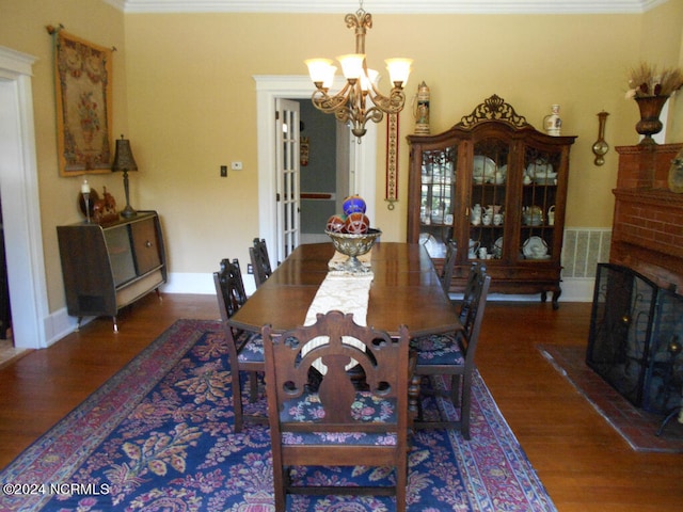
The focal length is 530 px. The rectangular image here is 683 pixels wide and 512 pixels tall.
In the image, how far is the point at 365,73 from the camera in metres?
3.30

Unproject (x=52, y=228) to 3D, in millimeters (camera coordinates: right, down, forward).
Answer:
(-2159, -204, 4000)

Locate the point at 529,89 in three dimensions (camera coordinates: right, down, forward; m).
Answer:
(1.76, -1.56, 5.00)

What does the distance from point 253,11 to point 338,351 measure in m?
4.22

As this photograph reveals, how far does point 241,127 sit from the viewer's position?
16.9 ft

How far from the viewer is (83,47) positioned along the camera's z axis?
4312mm

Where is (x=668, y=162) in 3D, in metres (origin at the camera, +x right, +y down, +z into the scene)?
(2.14, -0.61, 3.50)

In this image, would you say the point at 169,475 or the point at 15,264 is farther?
the point at 15,264

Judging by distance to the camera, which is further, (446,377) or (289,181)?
(289,181)

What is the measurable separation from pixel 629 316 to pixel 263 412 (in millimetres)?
2201

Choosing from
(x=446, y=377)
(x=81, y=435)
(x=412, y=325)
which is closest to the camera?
(x=412, y=325)

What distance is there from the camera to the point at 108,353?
3.78m

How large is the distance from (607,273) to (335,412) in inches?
92.9

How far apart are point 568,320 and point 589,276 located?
0.88 m

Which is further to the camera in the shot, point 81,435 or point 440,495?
point 81,435

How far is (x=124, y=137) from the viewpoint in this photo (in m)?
5.11

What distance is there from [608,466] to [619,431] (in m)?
0.37

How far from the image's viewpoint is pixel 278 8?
4.94 meters

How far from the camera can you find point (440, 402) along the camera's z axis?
3.07m

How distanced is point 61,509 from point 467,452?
1784 mm

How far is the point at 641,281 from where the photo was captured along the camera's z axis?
9.86 feet

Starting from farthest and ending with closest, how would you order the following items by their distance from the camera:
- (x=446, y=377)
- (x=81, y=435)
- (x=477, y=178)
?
1. (x=477, y=178)
2. (x=446, y=377)
3. (x=81, y=435)

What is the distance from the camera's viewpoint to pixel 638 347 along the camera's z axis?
3021mm
